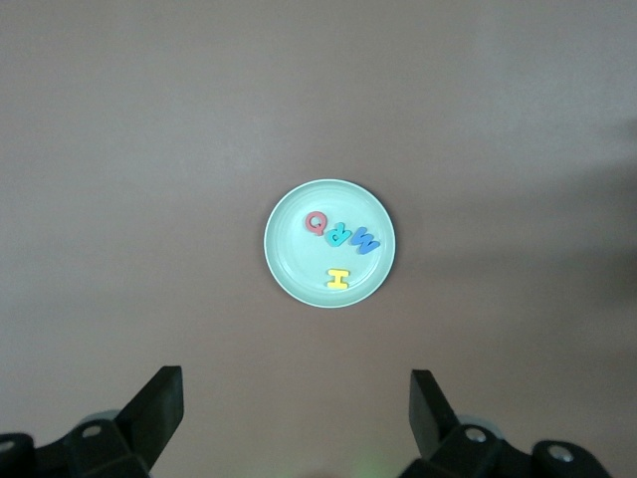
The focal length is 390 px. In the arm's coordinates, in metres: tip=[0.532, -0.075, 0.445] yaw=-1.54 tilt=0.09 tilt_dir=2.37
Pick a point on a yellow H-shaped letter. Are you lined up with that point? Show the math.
Yellow H-shaped letter: pixel (336, 273)
Where the gripper would land: (334, 239)
Error right in the image ≈ 0.003 m
Error up in the image ≈ -0.054 m
Image right, in the arm's axes = (cos(yaw), sin(yaw)) = (cos(-1.54), sin(-1.54)) = (0.031, -1.000)
Image up, in the arm's axes = (-sin(yaw), cos(yaw)) = (1.000, 0.031)
Move = error right × image right + error up × image up = 0.003 × (0.031, -1.000) + (-0.054) × (1.000, 0.031) = (-0.054, -0.005) m
Target = tip + move = (0.532, -0.075) + (-0.054, -0.005) = (0.478, -0.080) m
Distance to move = √((-0.054)² + (-0.005)²) = 0.054 m
Lined up (within 0.02 m)? 0.054 ≥ 0.02, so no
